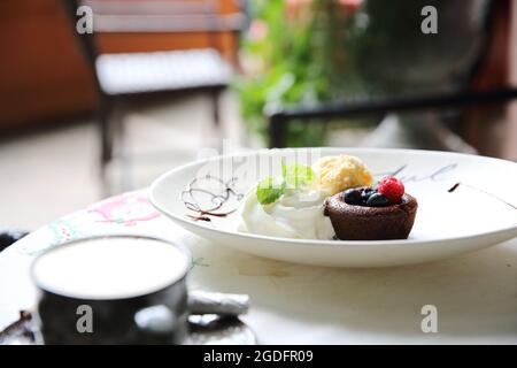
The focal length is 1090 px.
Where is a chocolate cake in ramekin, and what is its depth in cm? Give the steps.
Location: (371, 219)
Edge pixels: (325, 214), (414, 220)
Apparent span = sqrt((414 - 325)^2 + (220 - 214)^2) = 89 px
Real span ≈ 5.9 cm
Distance from the camera = focal length * real span / apparent span = 1090 * 5.9 / 89 = 72.3 cm
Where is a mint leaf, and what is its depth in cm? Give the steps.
Location: (298, 175)
Edge pixels: (284, 175), (315, 176)
Apparent span = sqrt((315 - 284)^2 + (176 - 175)^2) = 31 px
Real span ≈ 2.2 cm
Distance from the camera = focal length * real span / apparent span = 1090 * 2.2 / 31 = 77.4 cm
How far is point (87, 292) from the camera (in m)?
0.58
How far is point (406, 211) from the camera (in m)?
0.73
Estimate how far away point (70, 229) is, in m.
0.81
